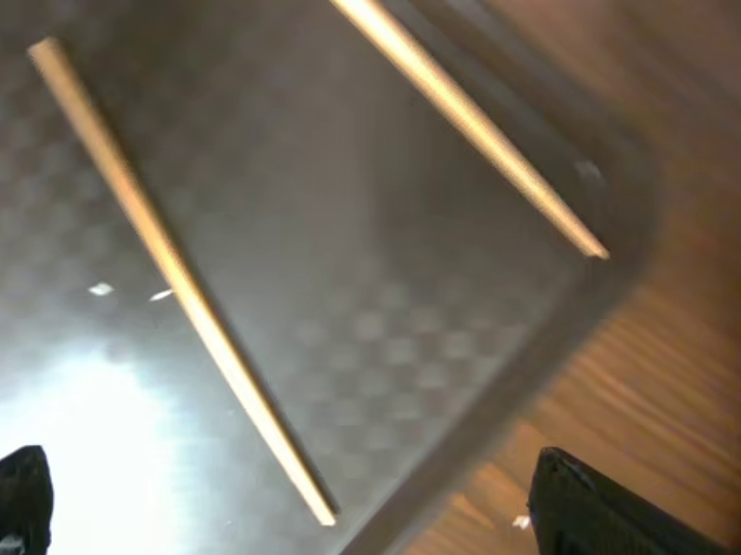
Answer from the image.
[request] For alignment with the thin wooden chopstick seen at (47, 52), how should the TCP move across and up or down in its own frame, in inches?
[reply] left 4.3 inches, up 2.8 inches
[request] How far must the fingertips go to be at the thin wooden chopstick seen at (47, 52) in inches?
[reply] 8.7 inches
